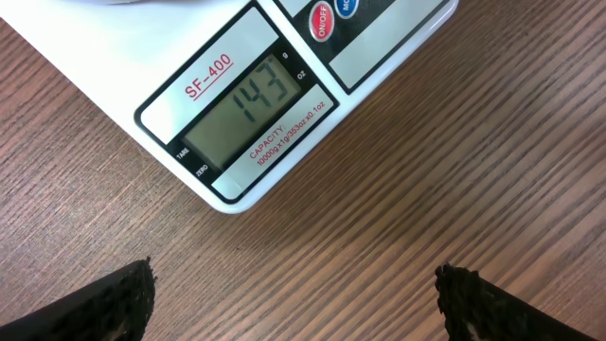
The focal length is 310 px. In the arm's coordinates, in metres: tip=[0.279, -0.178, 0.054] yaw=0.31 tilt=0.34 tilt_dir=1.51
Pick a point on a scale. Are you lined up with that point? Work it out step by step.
Scale: at (228, 79)
Where the gripper would land: (286, 217)
Gap right in the picture ≈ -0.025 m
Gap up in the picture ≈ 0.065 m
Picture right, in the arm's axes = (cos(yaw), sin(yaw)) = (cos(0.31), sin(0.31)) = (0.952, 0.305)
Picture up, in the arm's axes = (-sin(yaw), cos(yaw)) = (-0.305, 0.952)
Move = gap right × picture right + gap up × picture up = -0.025 × (0.952, 0.305) + 0.065 × (-0.305, 0.952) = (-0.044, 0.054) m
Goal = tip + move = (0.279, -0.178) + (-0.044, 0.054) = (0.235, -0.124) m
Distance to move = √((-0.044)² + 0.054²) = 0.070 m
Lined up (within 0.02 m)? 0.070 ≥ 0.02, so no
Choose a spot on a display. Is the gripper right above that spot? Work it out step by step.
Display: at (268, 88)
Where the gripper would land: (286, 217)
Gap right in the picture ≈ -0.010 m
Gap up in the picture ≈ 0.062 m
Picture right, in the arm's axes = (cos(yaw), sin(yaw)) = (cos(0.31), sin(0.31)) = (0.952, 0.305)
Picture up, in the arm's axes = (-sin(yaw), cos(yaw)) = (-0.305, 0.952)
Move = gap right × picture right + gap up × picture up = -0.010 × (0.952, 0.305) + 0.062 × (-0.305, 0.952) = (-0.028, 0.056) m
Goal = tip + move = (0.279, -0.178) + (-0.028, 0.056) = (0.251, -0.122) m
Distance to move = √((-0.028)² + 0.056²) = 0.063 m
Lined up (within 0.02 m)? 0.063 ≥ 0.02, so no
